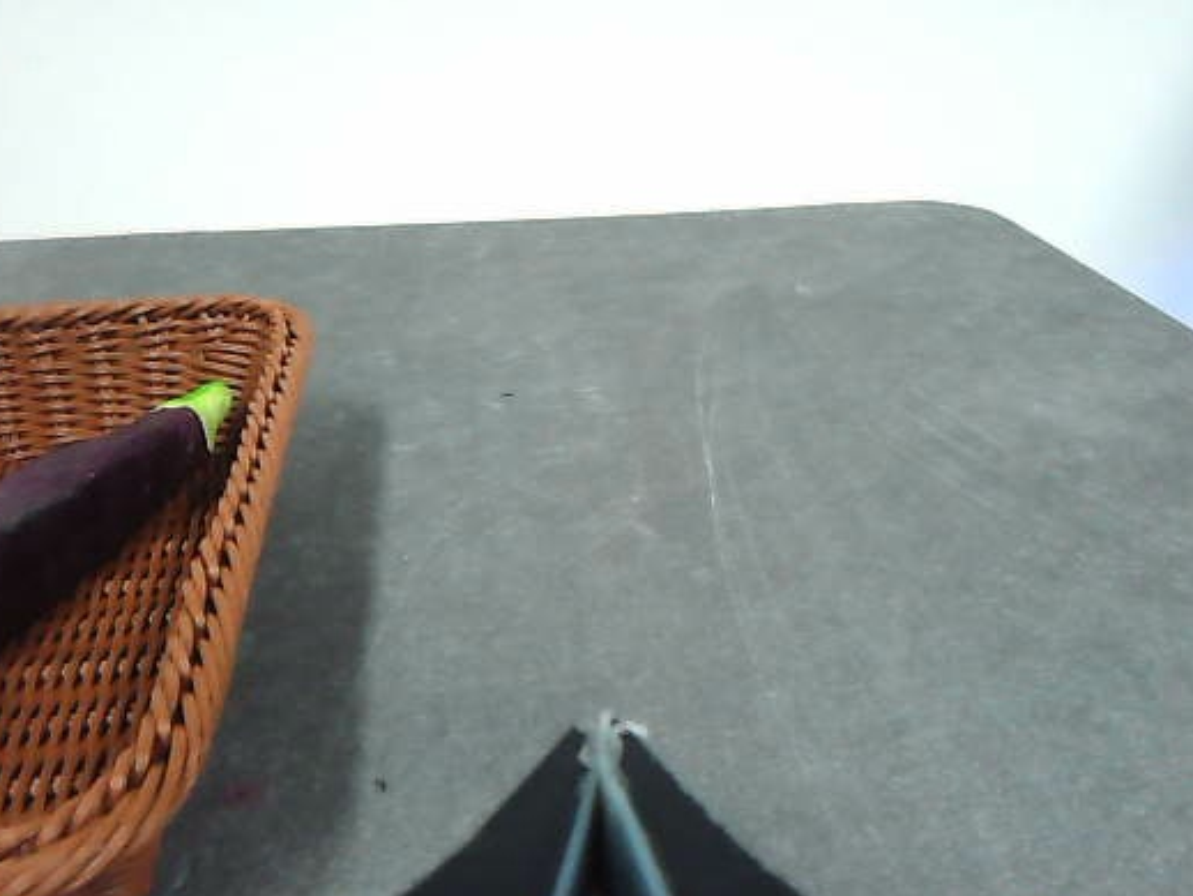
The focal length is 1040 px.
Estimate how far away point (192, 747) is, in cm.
21.5
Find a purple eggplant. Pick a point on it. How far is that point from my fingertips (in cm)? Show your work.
Where the fingertips would meet: pixel (609, 750), depth ≈ 13.4 cm
Purple eggplant: pixel (28, 547), depth ≈ 30.1 cm
Ahead = object depth - fingertip depth = 30.1 - 13.4 = 16.7 cm
Right of the fingertips ≈ -16.8 cm
Down from the fingertips ≈ -2.7 cm
Distance = √(ahead² + right² + down²) = √(16.7² + (-16.8)² + (-2.7)²) = 23.8 cm
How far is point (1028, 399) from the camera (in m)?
0.488
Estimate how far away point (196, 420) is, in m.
0.368
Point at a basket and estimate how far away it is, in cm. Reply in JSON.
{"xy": [74, 669], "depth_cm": 30.5}
